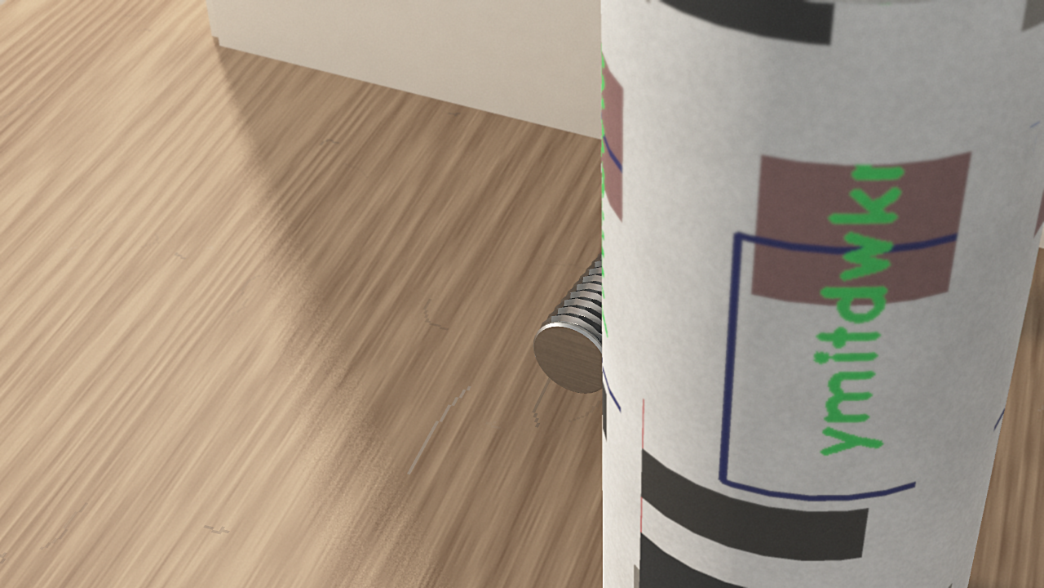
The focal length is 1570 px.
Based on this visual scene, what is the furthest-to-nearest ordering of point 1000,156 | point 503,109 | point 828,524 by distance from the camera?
point 503,109 > point 828,524 > point 1000,156

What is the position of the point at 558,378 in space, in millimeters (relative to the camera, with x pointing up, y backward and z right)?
(-15, -282, 7)

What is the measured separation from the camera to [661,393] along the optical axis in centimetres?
18.9

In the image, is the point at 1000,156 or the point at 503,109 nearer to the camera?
the point at 1000,156

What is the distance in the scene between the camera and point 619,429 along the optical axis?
0.204 metres

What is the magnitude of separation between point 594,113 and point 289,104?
7.7 centimetres

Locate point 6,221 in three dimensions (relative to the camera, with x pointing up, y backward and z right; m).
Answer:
(0.016, -0.351, -0.115)

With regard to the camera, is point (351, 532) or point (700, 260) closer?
point (700, 260)

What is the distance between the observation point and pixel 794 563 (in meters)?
0.195

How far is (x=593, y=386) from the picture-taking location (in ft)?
0.914

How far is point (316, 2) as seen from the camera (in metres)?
0.387

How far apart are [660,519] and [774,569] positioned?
1.6 cm

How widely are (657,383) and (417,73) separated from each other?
21.1 cm

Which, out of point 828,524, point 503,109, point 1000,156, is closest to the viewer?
point 1000,156

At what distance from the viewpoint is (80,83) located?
0.399 metres

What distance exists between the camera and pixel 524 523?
0.273 meters

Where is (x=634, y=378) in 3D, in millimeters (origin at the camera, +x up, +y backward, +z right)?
(-10, -193, 14)

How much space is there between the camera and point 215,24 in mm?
413

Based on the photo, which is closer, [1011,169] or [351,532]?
[1011,169]

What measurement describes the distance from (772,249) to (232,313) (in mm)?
178

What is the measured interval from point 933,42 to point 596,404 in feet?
0.510

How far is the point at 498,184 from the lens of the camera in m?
0.356

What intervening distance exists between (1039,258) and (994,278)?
6.44 inches
